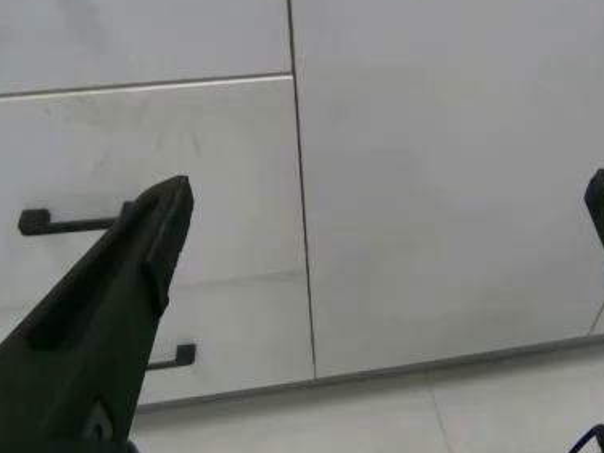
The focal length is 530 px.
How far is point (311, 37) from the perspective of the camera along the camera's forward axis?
0.385 meters

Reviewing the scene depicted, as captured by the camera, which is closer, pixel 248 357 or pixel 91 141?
pixel 91 141

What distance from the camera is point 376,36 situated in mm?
389

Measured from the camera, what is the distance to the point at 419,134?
451 mm

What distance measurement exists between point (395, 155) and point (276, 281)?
7.21 inches

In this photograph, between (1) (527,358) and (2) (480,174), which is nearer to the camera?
(2) (480,174)

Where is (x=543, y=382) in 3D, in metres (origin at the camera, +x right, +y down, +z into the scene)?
(0.370, 0.240, 0.767)

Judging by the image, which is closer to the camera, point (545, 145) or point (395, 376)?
point (545, 145)

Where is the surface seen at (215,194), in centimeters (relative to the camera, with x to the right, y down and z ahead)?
(-7.4, -2.8, 46.5)

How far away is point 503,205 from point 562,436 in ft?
1.347

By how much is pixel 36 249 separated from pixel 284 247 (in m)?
0.217

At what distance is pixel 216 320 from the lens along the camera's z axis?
573mm

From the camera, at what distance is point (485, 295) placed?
61.3 cm

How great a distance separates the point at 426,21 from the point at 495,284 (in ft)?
1.112

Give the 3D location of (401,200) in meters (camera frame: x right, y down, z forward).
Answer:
(0.096, -0.025, 0.497)

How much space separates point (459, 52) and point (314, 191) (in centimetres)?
17.1

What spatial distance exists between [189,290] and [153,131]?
182mm

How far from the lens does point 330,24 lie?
38.0 centimetres

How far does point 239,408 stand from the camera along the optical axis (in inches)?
30.10

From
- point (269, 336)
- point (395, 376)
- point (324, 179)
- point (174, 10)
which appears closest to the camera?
point (174, 10)

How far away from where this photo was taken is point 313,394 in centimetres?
77.4

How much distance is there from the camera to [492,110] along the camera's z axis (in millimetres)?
442

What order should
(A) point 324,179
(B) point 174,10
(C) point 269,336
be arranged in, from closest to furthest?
(B) point 174,10 → (A) point 324,179 → (C) point 269,336
